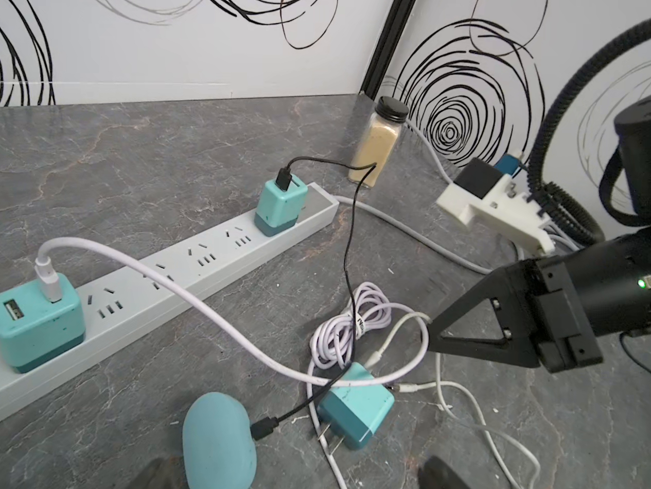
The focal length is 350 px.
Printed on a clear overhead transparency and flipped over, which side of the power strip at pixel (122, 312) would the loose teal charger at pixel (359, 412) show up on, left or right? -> Left
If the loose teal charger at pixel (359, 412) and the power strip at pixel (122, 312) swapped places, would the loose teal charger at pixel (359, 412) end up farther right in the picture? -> No
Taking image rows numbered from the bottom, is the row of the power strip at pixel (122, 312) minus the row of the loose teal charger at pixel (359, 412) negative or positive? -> Positive
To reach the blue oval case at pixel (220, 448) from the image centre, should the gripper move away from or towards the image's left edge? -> Towards
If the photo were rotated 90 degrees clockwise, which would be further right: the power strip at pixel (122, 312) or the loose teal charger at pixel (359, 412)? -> The power strip
